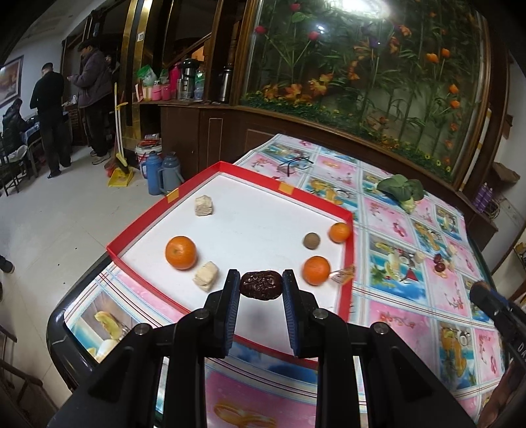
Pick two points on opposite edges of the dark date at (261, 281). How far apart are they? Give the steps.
Real size ≈ 1.7 cm
Endpoints: (261, 271), (261, 300)
Size in the image = 300 - 271 = 29 px
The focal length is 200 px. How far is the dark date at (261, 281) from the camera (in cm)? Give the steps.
Distance from the camera = focal length × real size / size in the image = 200 × 1.7 / 29 = 11.7 cm
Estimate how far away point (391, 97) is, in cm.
93.1
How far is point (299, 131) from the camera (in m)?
1.218
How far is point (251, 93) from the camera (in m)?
1.259
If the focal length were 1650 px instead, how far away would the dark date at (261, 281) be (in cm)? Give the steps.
Distance from the camera = focal length × real size / size in the image = 1650 × 1.7 / 29 = 96.7 cm
